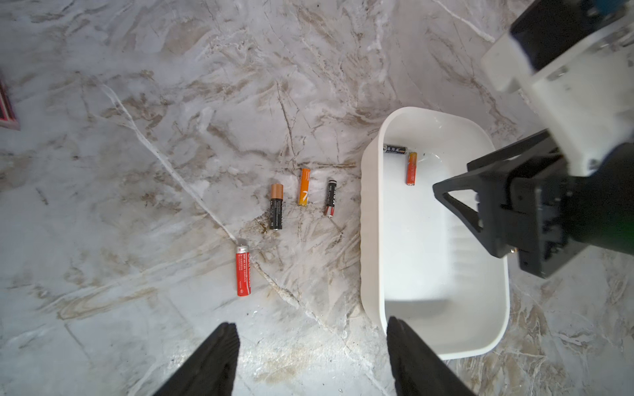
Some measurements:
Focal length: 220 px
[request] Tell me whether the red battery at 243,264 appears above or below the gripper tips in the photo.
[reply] In the photo, the red battery at 243,264 is above the gripper tips.
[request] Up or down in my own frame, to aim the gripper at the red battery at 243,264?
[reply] Shift down.
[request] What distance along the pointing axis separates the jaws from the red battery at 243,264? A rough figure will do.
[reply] 12 centimetres more.
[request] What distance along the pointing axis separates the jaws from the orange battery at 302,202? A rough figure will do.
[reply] 17 centimetres more.
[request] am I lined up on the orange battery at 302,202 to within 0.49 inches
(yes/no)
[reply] no
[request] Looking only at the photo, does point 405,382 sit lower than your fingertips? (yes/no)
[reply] Yes.
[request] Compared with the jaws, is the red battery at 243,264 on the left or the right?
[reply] I'd say left.
